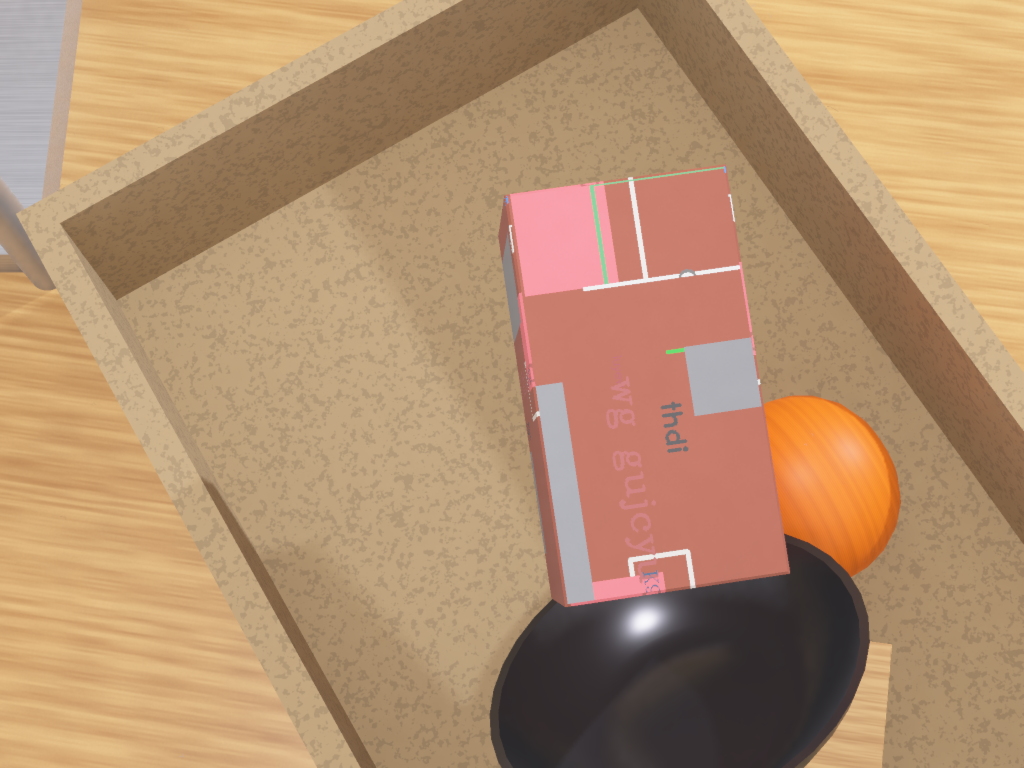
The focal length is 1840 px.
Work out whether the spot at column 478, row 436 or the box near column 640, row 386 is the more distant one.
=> I think the spot at column 478, row 436.
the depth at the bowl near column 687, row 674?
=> Looks like 604 millimeters.
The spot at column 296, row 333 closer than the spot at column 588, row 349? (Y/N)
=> N.
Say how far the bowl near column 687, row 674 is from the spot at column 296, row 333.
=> I get 206 millimeters.
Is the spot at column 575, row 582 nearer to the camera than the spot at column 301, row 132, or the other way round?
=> The nearer one is the spot at column 575, row 582.
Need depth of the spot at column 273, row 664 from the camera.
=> About 587 millimeters from the camera.
